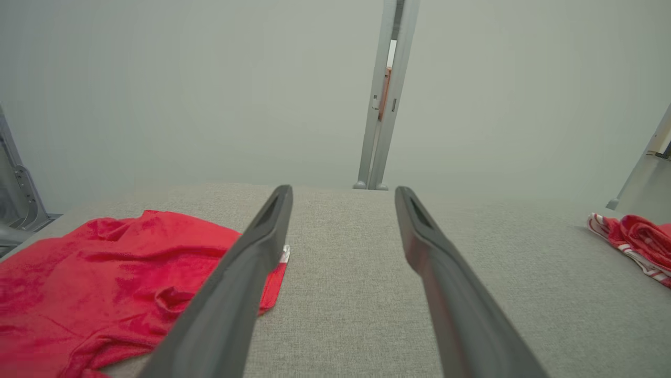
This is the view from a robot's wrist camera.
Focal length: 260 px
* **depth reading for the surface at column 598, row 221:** 412 millimeters
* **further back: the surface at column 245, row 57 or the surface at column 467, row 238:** the surface at column 245, row 57
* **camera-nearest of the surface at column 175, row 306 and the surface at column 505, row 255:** the surface at column 175, row 306
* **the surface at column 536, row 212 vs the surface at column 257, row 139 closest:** the surface at column 536, row 212
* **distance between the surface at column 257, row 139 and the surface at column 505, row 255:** 638 millimeters
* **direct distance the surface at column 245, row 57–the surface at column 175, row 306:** 614 millimeters
